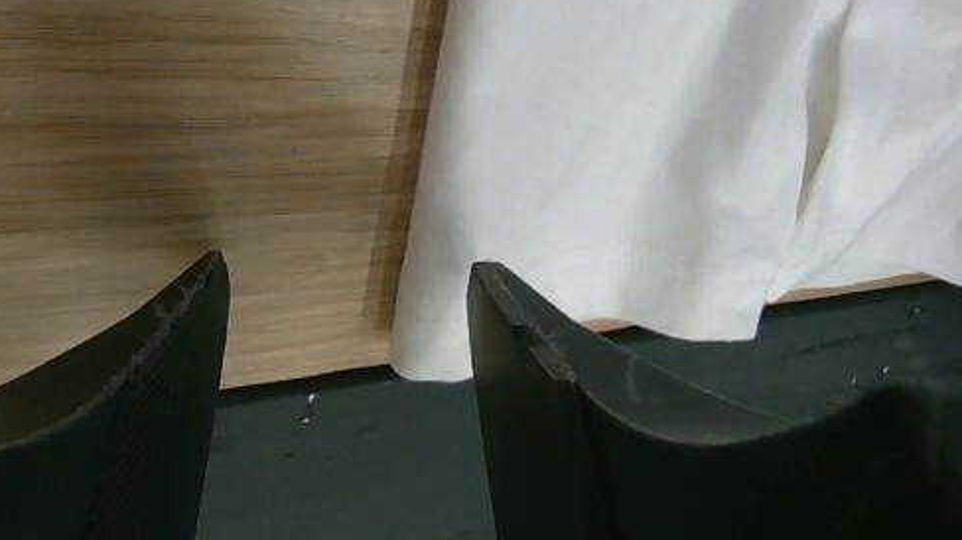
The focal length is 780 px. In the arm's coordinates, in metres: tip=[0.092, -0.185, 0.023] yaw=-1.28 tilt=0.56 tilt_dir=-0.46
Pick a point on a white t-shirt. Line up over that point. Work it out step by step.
White t-shirt: at (685, 0)
Spot straight below the gripper: (326, 240)
Gap right in the image ≈ 0.074 m
Gap up in the image ≈ 0.046 m
Image right, in the arm's axes = (cos(yaw), sin(yaw)) = (cos(-1.28), sin(-1.28)) = (0.287, -0.958)
Image up, in the arm's axes = (-sin(yaw), cos(yaw)) = (0.958, 0.287)
Move = gap right * image right + gap up * image up = 0.074 * (0.287, -0.958) + 0.046 * (0.958, 0.287) = (0.065, -0.058) m
Target = tip + move = (0.092, -0.185) + (0.065, -0.058) = (0.157, -0.243) m
Length of the move = sqrt(0.065^2 + (-0.058)^2) = 0.087 m
Lined up already (within 0.02 m)? 0.087 >= 0.02, so no
